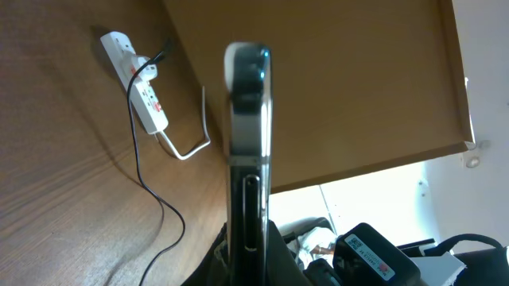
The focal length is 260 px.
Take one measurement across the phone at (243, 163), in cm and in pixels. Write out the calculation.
True size ≈ 1.1 cm
Opposite edges: (228, 163), (271, 164)
Size in the image = √((271 − 228)² + (164 − 163)²) = 43 px
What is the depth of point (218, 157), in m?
0.846
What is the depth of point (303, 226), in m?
2.284
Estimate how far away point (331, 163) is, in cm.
91.2
